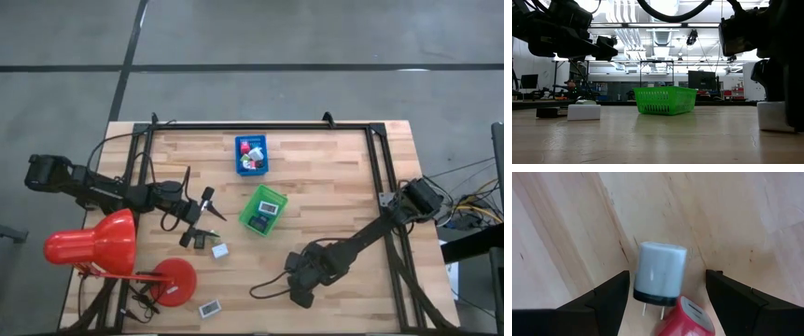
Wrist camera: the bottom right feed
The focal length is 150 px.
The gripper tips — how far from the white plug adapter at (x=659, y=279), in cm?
2.1 centimeters
